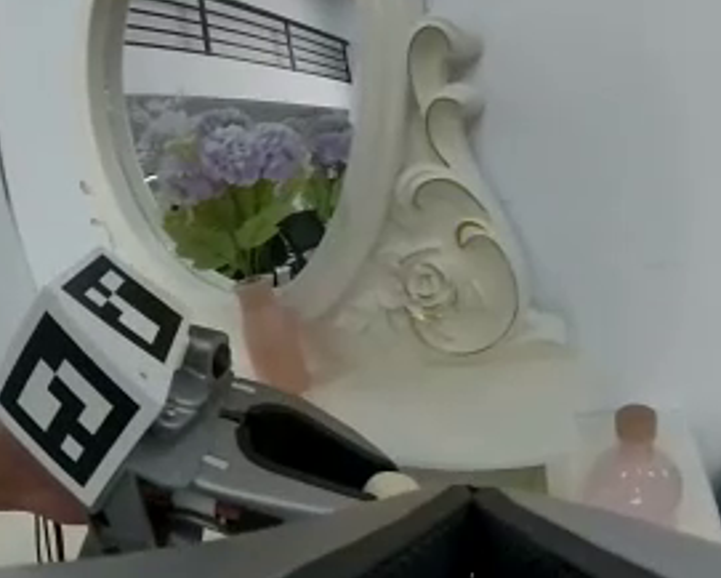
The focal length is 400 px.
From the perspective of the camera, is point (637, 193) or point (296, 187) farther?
point (296, 187)

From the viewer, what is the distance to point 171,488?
152 millimetres

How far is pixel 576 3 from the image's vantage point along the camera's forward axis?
0.273 meters

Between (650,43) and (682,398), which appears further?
(682,398)

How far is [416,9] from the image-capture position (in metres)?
0.314

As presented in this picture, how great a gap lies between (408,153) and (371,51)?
0.095m

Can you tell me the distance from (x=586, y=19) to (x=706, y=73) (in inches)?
4.59

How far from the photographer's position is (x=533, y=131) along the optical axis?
0.327 m

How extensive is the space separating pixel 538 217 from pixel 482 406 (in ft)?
0.604

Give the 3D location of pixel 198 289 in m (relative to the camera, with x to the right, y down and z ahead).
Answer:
(-0.230, 0.000, 0.577)

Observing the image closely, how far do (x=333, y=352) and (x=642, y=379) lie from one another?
343mm

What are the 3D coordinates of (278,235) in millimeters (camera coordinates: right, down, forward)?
(-82, -52, 408)

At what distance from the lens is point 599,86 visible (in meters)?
0.286

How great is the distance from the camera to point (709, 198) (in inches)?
10.40

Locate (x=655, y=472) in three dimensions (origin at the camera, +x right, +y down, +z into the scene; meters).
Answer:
(0.202, 0.134, 0.217)

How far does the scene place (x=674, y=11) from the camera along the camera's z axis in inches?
9.13

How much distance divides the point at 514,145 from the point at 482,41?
10.2 cm

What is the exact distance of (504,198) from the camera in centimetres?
35.9

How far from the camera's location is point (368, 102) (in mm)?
340

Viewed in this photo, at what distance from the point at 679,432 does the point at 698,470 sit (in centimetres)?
5.7
